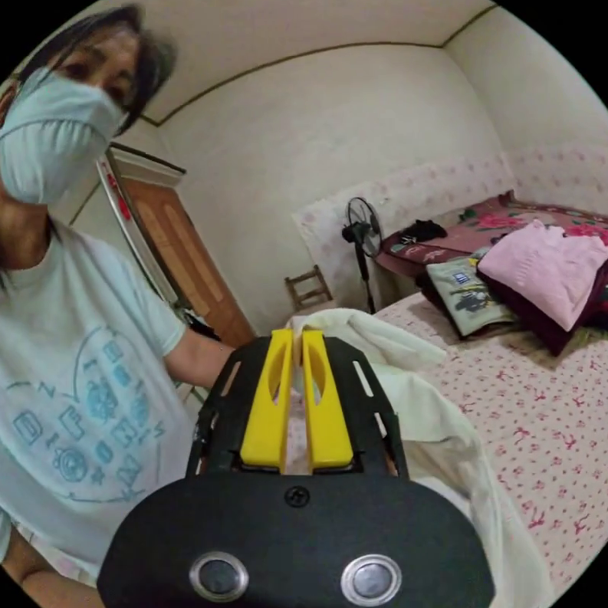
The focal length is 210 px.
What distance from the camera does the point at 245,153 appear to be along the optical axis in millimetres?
1356

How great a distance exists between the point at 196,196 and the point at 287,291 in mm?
1035

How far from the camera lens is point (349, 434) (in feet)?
0.200

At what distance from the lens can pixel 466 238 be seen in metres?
1.100

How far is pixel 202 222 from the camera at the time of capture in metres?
1.494

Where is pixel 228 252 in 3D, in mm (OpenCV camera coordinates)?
(-575, -406, 1584)

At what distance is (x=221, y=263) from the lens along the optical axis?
5.267 feet

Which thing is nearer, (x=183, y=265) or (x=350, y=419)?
(x=350, y=419)

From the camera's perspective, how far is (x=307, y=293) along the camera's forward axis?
170.2 cm

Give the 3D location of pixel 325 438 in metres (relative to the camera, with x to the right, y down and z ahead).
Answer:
(0.007, 0.042, 0.060)

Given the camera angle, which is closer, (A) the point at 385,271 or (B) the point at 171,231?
(B) the point at 171,231

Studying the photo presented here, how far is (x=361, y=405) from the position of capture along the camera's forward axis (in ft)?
0.235

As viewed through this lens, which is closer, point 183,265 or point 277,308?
point 183,265

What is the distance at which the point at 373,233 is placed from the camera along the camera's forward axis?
1317 mm

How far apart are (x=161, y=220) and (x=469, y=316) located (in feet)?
4.857

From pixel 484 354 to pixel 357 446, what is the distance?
0.450 m

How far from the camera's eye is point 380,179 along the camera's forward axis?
1.444 metres

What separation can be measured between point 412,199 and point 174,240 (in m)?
1.720

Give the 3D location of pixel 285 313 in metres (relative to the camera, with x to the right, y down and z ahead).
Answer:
(-0.152, 0.073, 1.757)

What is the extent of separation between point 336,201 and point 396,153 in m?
0.642

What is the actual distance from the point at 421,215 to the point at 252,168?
1.333 metres

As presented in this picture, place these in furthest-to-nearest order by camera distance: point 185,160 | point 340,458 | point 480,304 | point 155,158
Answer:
point 185,160, point 155,158, point 480,304, point 340,458

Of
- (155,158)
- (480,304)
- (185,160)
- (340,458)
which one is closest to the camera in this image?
(340,458)
